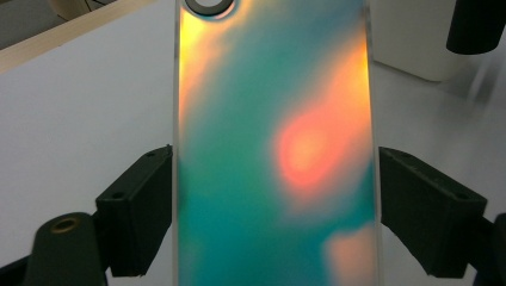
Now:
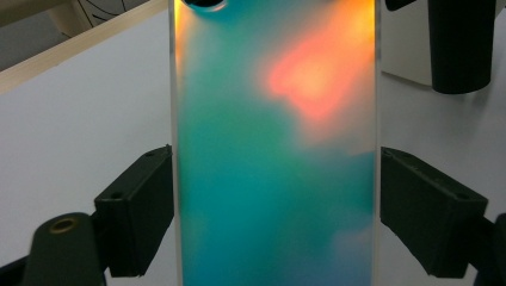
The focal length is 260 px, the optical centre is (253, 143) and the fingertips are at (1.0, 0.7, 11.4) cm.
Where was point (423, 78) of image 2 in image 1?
[425, 72]
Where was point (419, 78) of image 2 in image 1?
[422, 72]
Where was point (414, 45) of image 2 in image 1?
[419, 39]
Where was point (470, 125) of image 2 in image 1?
[472, 121]
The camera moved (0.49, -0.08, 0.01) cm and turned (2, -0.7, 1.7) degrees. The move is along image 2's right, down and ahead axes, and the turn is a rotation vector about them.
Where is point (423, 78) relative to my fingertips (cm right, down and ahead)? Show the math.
In image 1: (425, 72)
Lens distortion: small
Corrected for the turn = (425, 72) rotated by (-2, 0.7, -1.7) degrees = (426, 76)
Parallax in x = 426 - 423 = 3 px, too small to triangulate
Estimated depth ≈ 24.6 cm
Right of the camera ≈ 16.3 cm
Down from the camera ≈ -6.3 cm
Offset = (right, down, depth) - fingertips = (16.3, -6.3, 24.6) - (1.0, 0.7, 11.4) = (15.3, -7.0, 13.2) cm
Between the fingers? no
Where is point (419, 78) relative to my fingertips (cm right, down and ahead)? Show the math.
In image 1: (422, 72)
Lens distortion: small
Corrected for the turn = (422, 72) rotated by (-2, 0.7, -1.7) degrees = (423, 76)
Parallax in x = 423 - 419 = 4 px, too small to triangulate
Estimated depth ≈ 24.7 cm
Right of the camera ≈ 16.0 cm
Down from the camera ≈ -6.3 cm
Offset = (right, down, depth) - fingertips = (16.0, -6.3, 24.7) - (1.0, 0.7, 11.4) = (15.0, -7.0, 13.3) cm
Between the fingers? no
